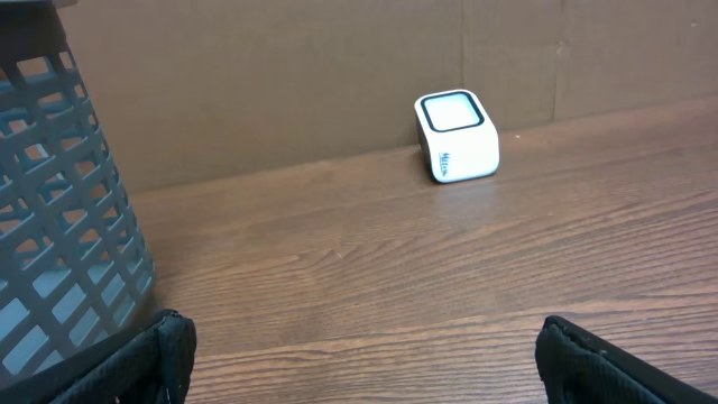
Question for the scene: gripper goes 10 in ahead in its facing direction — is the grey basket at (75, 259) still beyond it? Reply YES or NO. NO
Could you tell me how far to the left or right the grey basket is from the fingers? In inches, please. left: 7.7 in
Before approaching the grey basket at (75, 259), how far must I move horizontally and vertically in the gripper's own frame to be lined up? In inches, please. left: 7.7 in, down: 2.9 in
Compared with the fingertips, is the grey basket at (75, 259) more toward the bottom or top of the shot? top
